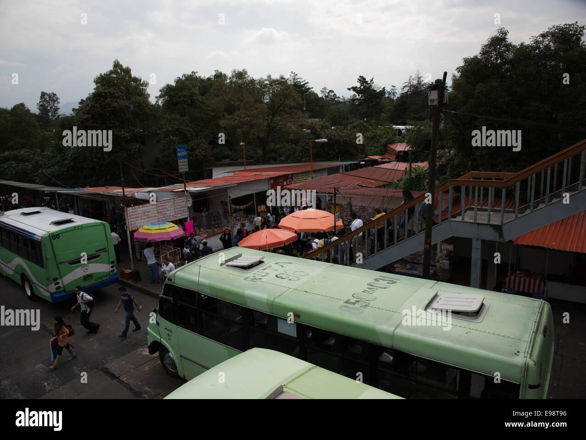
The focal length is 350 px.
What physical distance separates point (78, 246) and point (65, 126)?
27145mm

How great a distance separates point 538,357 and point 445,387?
102cm

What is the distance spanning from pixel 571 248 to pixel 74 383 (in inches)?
483

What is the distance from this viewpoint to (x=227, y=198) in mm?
17655

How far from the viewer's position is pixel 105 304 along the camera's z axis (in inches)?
486

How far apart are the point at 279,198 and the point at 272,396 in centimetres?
1810

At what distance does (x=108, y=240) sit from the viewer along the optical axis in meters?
12.2

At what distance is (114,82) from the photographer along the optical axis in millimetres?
32444

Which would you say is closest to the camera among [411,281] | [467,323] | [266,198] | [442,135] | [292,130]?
[467,323]

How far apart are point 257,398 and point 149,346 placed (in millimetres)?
5639

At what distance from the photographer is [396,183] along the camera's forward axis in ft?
66.5

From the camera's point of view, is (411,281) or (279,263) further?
(279,263)

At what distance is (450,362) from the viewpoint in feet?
13.0

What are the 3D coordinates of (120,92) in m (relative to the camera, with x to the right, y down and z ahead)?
(-14.44, -10.63, 29.52)

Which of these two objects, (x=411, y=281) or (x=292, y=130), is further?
(x=292, y=130)

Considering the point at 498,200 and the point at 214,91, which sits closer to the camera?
the point at 498,200

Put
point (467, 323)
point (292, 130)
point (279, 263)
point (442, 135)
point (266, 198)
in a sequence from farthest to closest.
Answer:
point (292, 130)
point (266, 198)
point (442, 135)
point (279, 263)
point (467, 323)

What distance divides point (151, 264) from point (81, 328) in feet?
11.3

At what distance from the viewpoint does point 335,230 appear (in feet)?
45.7

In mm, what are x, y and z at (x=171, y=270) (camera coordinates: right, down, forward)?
(-4191, 1731, 12252)

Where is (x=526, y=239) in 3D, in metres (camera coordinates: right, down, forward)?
(6.28, 0.53, 9.54)

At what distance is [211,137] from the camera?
120ft

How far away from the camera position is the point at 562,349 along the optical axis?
7.99 meters
